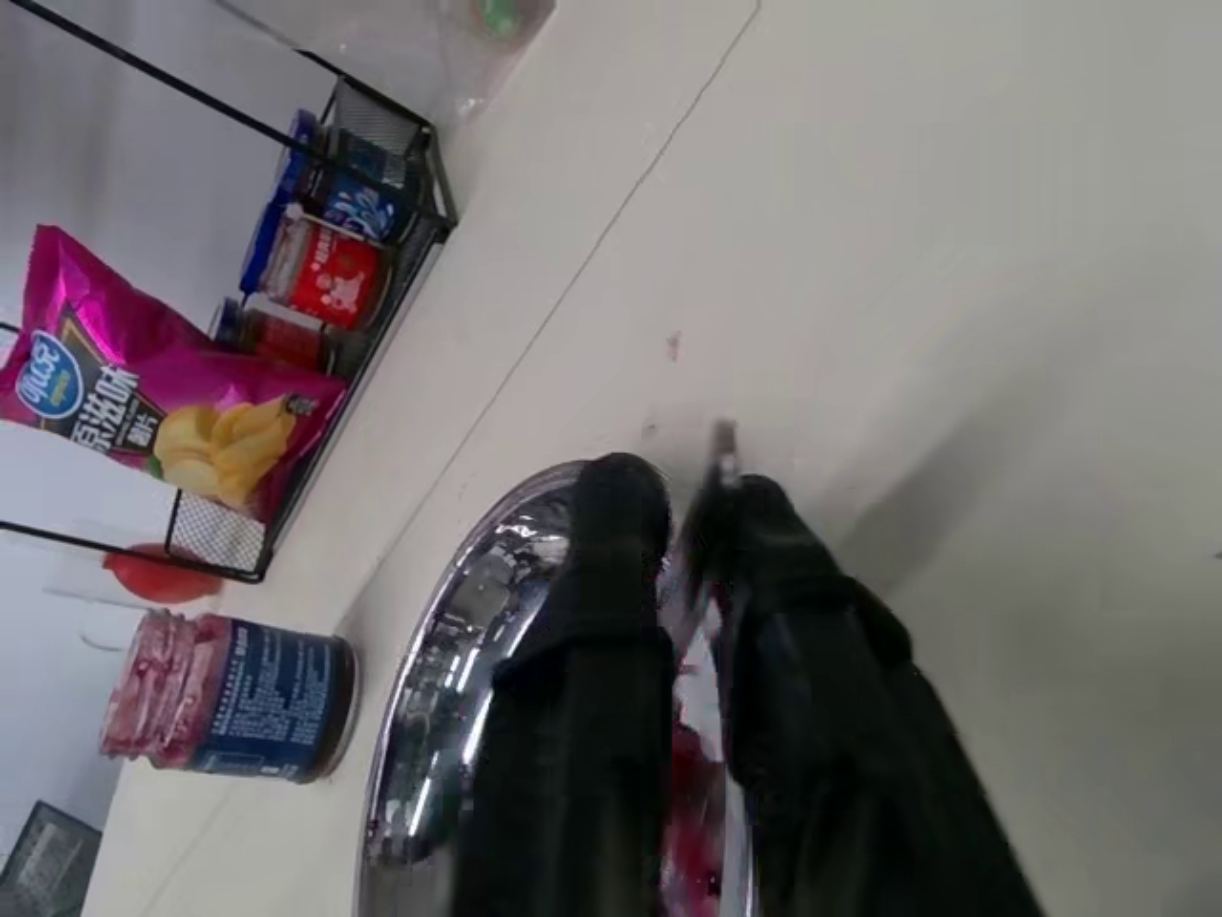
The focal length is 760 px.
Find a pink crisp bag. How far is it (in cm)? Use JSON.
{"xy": [107, 371], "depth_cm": 44.9}
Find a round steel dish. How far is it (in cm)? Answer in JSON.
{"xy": [489, 593], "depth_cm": 20.5}
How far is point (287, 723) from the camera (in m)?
0.29
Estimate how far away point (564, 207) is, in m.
0.30
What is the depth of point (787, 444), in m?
0.15
